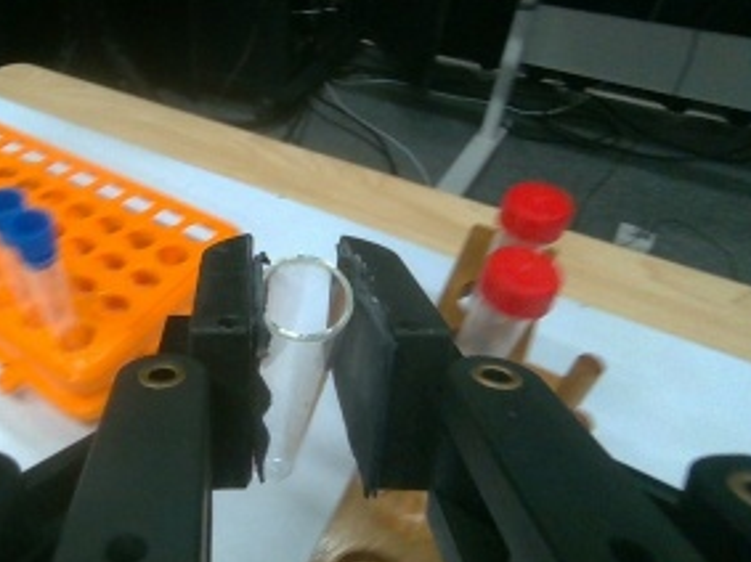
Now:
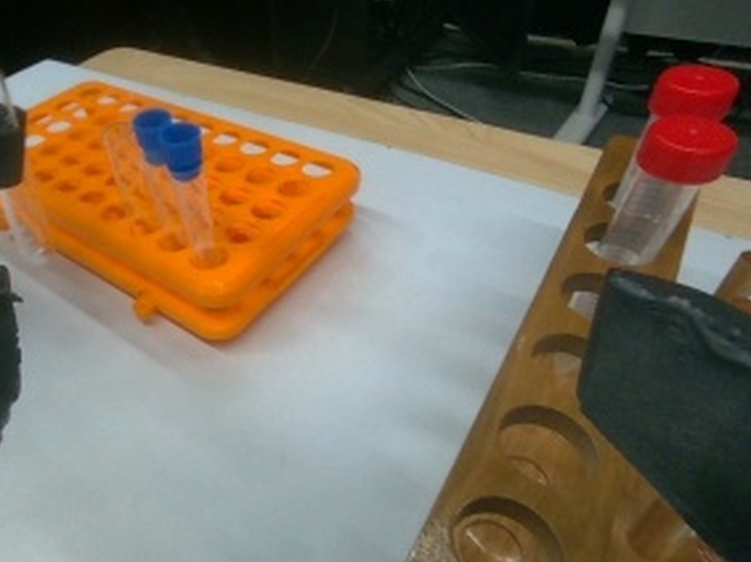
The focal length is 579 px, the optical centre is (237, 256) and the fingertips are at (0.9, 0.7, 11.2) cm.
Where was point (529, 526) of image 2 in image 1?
out of view
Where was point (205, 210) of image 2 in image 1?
[64, 292]
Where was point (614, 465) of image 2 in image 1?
out of view
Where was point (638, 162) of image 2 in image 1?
[483, 284]
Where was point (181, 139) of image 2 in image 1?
[33, 229]
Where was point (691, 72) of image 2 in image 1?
[532, 193]
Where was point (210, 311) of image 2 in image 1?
[78, 392]
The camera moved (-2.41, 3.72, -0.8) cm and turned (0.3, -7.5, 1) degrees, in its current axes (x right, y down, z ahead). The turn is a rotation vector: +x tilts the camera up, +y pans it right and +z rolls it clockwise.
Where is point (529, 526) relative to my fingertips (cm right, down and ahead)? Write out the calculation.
In image 1: out of view, so can't triangulate
Estimated depth ≈ 13.2 cm
Right of the camera = (x - centre x) · depth / focal length = (529 - 237) · 13.2 / 579 = 6.7 cm
Down from the camera = (y - centre y) · depth / focal length = (526 - 256) · 13.2 / 579 = 6.2 cm
Offset = (right, down, depth) - fingertips = (6.7, 6.2, 13.2) - (0.9, 0.7, 11.2) = (5.8, 5.5, 2.0) cm
If I closed now, would that point be between the fingertips? no
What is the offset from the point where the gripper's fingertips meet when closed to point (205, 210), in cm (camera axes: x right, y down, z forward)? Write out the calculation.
In image 1: (64, 292)
Lens distortion: small
Corrected for the turn = (64, 292) rotated by (-0.3, 7.5, -1) degrees = (144, 296)
Shift in y = 296 - 210 = 86 px
Pixels from centre = 296 - 256 = 40 px
Depth = (focal length · move down - pixels from centre · move ahead) / shift = (579 · 3.72 - 40 · (-0.8)) / 86 = (2153.88 - (-32)) / 86 = 2185.88 / 86 = 25.4 cm
Right of the camera = (x - centre x) · depth / focal length = (205 - 237) · 25.4 / 579 = -1.4 cm
Down from the camera = (y - centre y) · depth / focal length = (210 - 256) · 25.4 / 579 = -2.0 cm
Offset = (right, down, depth) - fingertips = (-1.4, -2.0, 25.4) - (0.9, 0.7, 11.2) = (-2.3, -2.7, 14.2) cm
If I closed now, would that point be between the fingertips? no
